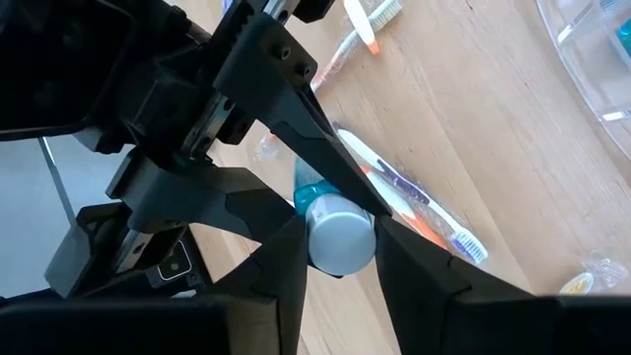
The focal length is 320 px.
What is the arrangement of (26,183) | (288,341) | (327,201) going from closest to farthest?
(288,341)
(327,201)
(26,183)

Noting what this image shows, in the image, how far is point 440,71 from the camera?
28.3 cm

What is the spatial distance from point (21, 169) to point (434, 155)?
2739mm

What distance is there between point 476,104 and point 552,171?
8.0 centimetres

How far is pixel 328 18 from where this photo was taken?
0.321 meters

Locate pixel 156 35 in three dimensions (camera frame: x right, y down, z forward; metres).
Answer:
(-0.054, -0.047, 0.108)

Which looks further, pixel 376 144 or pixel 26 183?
pixel 26 183

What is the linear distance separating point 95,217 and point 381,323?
0.284 m

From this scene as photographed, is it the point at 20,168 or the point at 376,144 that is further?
the point at 20,168

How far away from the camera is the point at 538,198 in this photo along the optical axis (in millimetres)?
259

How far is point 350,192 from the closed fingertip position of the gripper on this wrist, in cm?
1.6

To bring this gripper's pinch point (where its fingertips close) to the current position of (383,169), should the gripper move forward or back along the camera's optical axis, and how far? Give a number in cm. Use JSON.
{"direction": "forward", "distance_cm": 19.8}

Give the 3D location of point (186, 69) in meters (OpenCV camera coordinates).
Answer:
(-0.047, -0.039, 0.116)

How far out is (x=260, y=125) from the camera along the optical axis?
14.26 inches

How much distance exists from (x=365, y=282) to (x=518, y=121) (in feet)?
0.663

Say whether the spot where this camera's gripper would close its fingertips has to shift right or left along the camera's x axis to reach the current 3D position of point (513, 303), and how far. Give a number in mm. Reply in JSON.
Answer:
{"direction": "right", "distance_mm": 17}

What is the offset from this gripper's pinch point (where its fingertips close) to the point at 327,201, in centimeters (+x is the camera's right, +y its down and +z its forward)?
(-0.6, -0.9, 0.4)

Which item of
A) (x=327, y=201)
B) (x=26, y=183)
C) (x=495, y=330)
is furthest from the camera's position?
(x=26, y=183)

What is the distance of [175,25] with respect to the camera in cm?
11.0

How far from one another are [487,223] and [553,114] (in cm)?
10.1

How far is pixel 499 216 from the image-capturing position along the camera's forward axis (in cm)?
27.2

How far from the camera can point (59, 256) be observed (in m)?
0.114

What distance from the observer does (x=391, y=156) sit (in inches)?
12.02

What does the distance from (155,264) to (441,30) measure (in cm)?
28.5

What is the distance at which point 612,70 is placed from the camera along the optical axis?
235mm

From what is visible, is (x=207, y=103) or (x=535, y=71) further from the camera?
(x=535, y=71)

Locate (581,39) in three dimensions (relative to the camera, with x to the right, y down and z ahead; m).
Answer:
(0.203, -0.103, 0.242)
